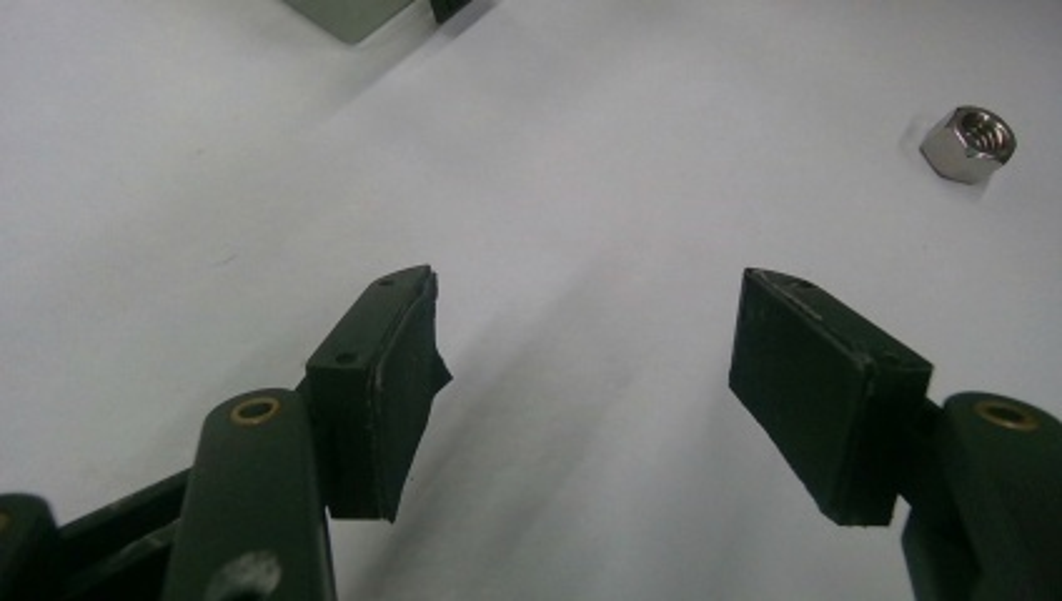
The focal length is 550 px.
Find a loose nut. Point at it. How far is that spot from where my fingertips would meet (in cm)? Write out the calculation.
Where the fingertips would meet: pixel (579, 310), depth ≈ 11.2 cm
Loose nut: pixel (968, 141), depth ≈ 16.7 cm
Ahead = object depth − fingertip depth = 16.7 − 11.2 = 5.5 cm
Right of the fingertips ≈ 12.6 cm
Down from the fingertips ≈ -5.1 cm
Straight-line distance = √(ahead² + right² + down²) = √(5.5² + 12.6² + (-5.1)²) = 14.7 cm
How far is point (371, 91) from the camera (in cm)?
16.0
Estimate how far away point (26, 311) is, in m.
0.123
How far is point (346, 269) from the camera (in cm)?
13.7
